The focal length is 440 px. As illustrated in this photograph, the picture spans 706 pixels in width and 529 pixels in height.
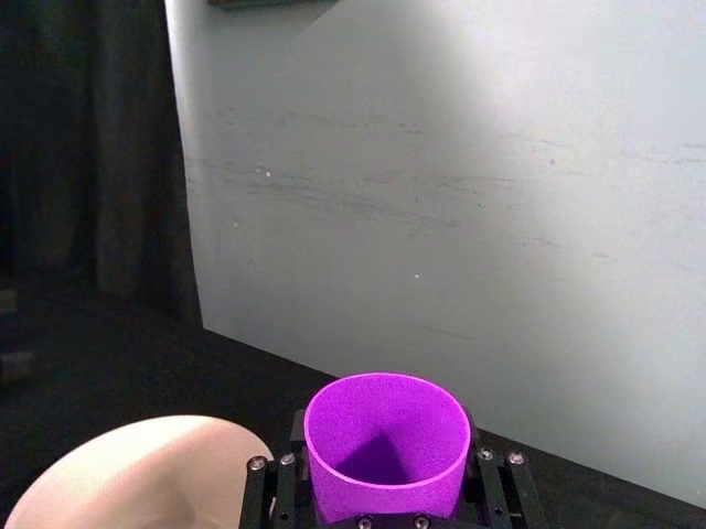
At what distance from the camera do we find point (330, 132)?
0.773 metres

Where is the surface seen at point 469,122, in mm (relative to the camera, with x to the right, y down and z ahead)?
(177, -216, 656)

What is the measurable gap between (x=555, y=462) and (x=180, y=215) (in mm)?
779

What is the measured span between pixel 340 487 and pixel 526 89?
0.629 metres

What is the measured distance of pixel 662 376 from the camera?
614 millimetres

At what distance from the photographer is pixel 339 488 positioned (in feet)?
0.399

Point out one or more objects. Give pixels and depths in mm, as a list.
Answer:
- cup [384,440]: 166 mm

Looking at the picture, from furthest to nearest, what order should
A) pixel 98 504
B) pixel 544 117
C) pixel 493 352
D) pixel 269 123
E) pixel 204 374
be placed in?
pixel 269 123, pixel 493 352, pixel 544 117, pixel 204 374, pixel 98 504

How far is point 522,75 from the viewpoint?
0.608m

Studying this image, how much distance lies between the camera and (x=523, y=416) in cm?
72.8

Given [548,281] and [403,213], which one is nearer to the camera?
[548,281]

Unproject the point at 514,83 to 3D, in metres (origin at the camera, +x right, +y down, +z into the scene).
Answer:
(0.231, -0.259, 0.614)

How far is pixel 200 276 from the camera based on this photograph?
3.394 ft

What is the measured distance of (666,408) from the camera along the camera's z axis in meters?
0.622

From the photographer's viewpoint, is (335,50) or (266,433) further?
(335,50)

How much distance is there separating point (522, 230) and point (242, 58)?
1.994ft

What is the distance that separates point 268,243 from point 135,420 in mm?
520

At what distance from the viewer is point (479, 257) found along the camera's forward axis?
0.696 metres
